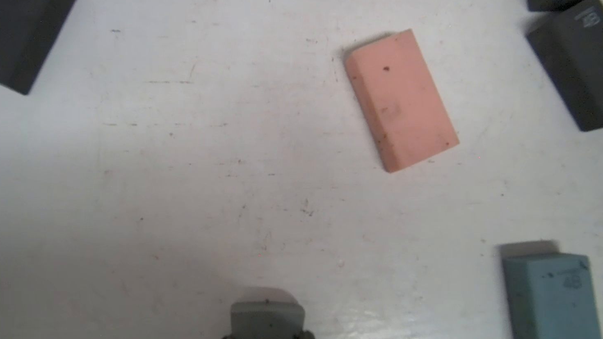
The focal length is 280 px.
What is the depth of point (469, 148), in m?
0.11
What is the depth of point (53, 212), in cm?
9.8
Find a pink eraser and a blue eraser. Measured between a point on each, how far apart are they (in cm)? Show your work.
Pink eraser: pixel (403, 99), depth ≈ 9.8 cm
Blue eraser: pixel (557, 324), depth ≈ 9.5 cm
Difference in the image plane ≈ 9.0 cm
Depth difference = 9.8 - 9.5 = 0.3 cm
Straight-line distance = √(difference in the image plane² + depth difference²) = √(9.0² + 0.3²) = 9.0 cm
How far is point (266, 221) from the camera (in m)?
0.10
